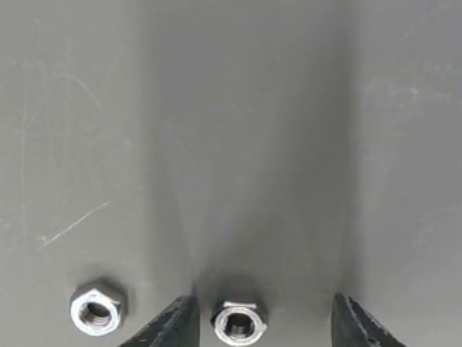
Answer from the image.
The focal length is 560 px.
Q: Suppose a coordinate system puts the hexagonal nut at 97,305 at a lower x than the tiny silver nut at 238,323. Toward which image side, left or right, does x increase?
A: right
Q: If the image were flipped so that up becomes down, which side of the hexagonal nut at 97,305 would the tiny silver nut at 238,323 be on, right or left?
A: right
